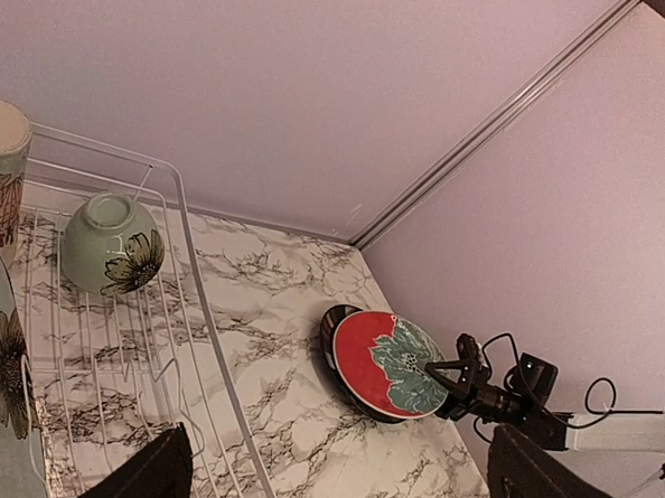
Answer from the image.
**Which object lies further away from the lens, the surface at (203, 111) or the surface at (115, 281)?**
the surface at (203, 111)

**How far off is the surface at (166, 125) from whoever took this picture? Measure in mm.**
445 millimetres

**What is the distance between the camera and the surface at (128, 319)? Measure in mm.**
371 millimetres

